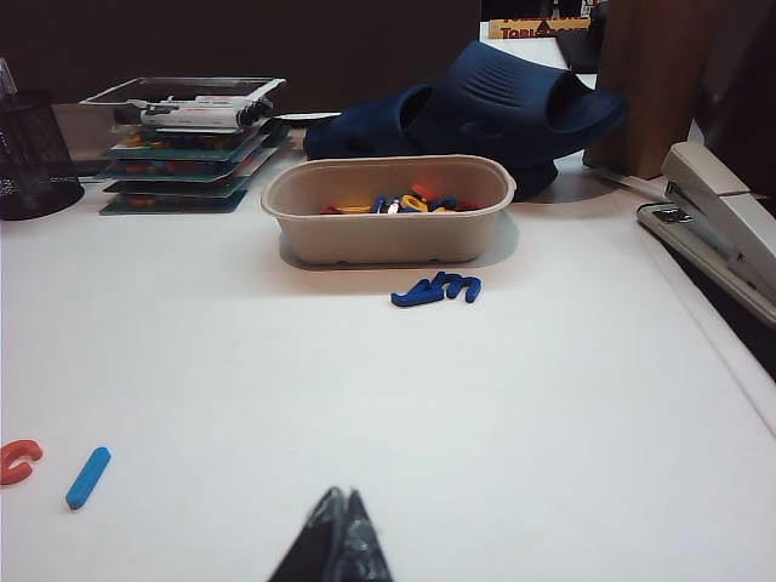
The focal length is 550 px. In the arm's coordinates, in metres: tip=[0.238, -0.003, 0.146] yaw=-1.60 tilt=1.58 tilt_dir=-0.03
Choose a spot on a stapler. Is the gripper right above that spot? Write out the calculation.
Stapler: at (714, 223)
Where the gripper would land: below the image
Offset right in the image ≈ 0.217 m
Offset up in the image ≈ 0.291 m
Image right, in the arm's axes = (cos(yaw), sin(yaw)) = (cos(-1.60), sin(-1.60)) = (-0.029, -1.000)
Image up, in the arm's axes = (-sin(yaw), cos(yaw)) = (1.000, -0.029)
Move = offset right × image right + offset up × image up = 0.217 × (-0.029, -1.000) + 0.291 × (1.000, -0.029) = (0.285, -0.225) m
New position = tip + move = (0.238, -0.003) + (0.285, -0.225) = (0.523, -0.228) m
Length of the move = √(0.285² + (-0.225)²) = 0.363 m
Lined up (within 0.02 m)? 0.363 ≥ 0.02, so no
